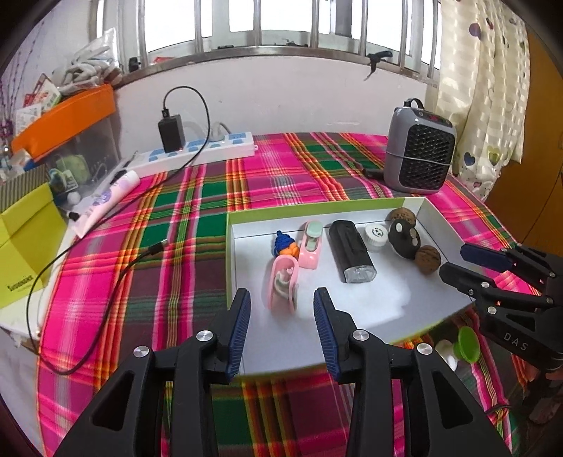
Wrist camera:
How far away does the spot at pixel (x=210, y=316) sit from the point where this was shot?
a. 164 mm
b. 79 mm
c. 342 mm
a
how far behind the spot at pixel (x=162, y=367), depth-wise, is the spot at pixel (x=188, y=122)?
a. 250 mm
b. 385 mm
b
Depth estimate for the spot at pixel (x=317, y=85), please.
a. 442 mm
b. 795 mm
a
What's the straight distance from the spot at pixel (x=188, y=122) over to the spot at pixel (x=294, y=180)?
a. 75 mm
b. 353 mm
c. 163 mm
d. 766 mm
b
For this image, determine the depth of the spot at pixel (x=380, y=134).
a. 370 mm
b. 245 mm
c. 558 mm
c
What distance separates the spot at pixel (x=380, y=134) from the spot at pixel (x=162, y=367)?
a. 1485 mm
b. 711 mm
b
